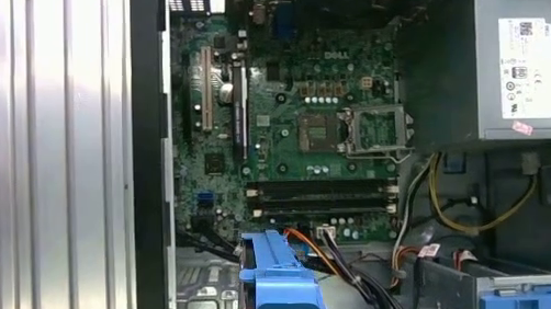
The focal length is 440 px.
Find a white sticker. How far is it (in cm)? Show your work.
Pixel: (527, 49)
Endpoints: (528, 19), (532, 117)
Apparent size = √((532 − 528)² + (117 − 19)²) = 98 px
Physical size ≈ 7.7 cm
Depth = focal length × physical size / apparent size = 440 × 7.7 / 98 = 34.6 cm
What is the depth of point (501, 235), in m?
0.452
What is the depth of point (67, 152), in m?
0.470
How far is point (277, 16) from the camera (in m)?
0.443
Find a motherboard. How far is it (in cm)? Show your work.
Pixel: (290, 123)
Endpoints: (285, 226), (289, 32)
Apparent size = √((289 − 285)² + (226 − 32)²) = 194 px
Physical size ≈ 20.6 cm
Depth = focal length × physical size / apparent size = 440 × 20.6 / 194 = 46.7 cm
